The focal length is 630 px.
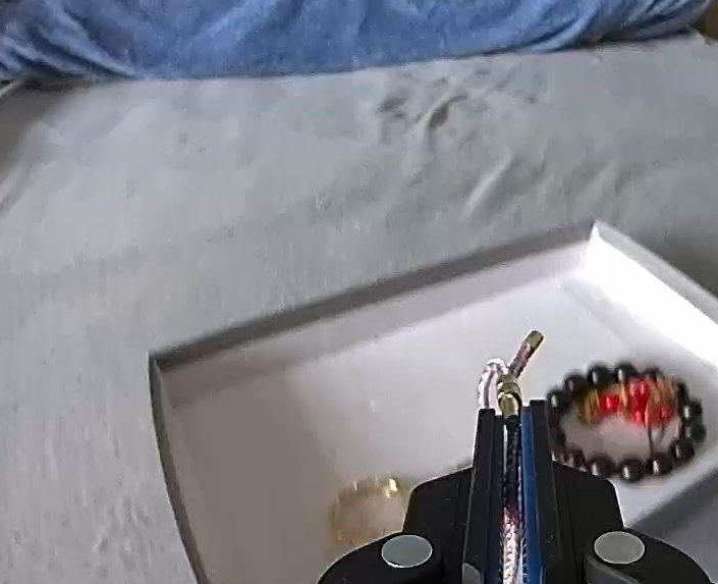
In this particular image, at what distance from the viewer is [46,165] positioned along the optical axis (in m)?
0.612

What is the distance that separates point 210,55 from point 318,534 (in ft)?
2.544

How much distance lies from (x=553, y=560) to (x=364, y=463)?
22.6 centimetres

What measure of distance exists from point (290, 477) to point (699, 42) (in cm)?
104.0

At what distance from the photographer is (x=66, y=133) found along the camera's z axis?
69.2cm

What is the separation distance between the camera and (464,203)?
500 mm

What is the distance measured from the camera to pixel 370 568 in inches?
2.83

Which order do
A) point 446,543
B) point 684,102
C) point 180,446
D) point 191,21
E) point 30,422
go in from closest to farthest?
point 446,543 < point 180,446 < point 30,422 < point 684,102 < point 191,21

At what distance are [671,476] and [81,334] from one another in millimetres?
357

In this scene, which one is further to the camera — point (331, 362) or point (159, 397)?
point (331, 362)

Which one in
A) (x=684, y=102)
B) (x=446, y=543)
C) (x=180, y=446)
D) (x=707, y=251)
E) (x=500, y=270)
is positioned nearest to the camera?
(x=446, y=543)

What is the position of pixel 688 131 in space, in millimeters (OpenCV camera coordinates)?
(363, -182, 617)

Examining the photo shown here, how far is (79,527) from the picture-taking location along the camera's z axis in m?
0.268

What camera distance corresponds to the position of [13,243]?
485 millimetres

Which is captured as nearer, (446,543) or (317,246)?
(446,543)

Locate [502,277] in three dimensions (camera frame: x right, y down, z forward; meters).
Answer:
(0.088, -0.009, 0.378)

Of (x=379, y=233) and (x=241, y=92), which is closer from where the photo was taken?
(x=379, y=233)

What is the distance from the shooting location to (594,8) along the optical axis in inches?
34.28

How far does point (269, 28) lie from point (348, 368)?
2.242 ft

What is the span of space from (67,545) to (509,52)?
2.933ft

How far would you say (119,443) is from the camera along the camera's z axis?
310 millimetres

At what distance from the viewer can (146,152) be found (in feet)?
2.038

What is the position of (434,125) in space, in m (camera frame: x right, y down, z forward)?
(0.074, -0.171, 0.629)
